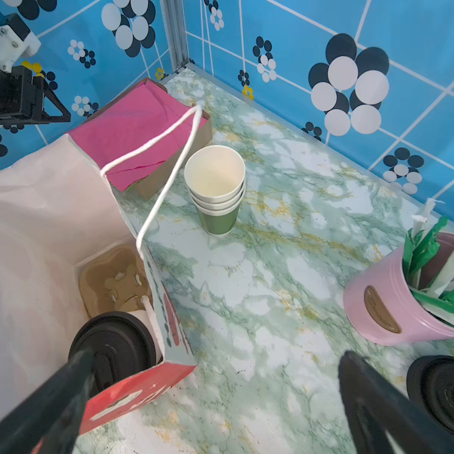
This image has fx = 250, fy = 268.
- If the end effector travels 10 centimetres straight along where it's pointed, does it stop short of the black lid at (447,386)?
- yes
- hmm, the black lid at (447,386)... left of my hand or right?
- Should be right.
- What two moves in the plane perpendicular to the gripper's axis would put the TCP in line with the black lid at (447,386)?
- It's 29.9 centimetres right and 22.8 centimetres down in the gripper's frame.
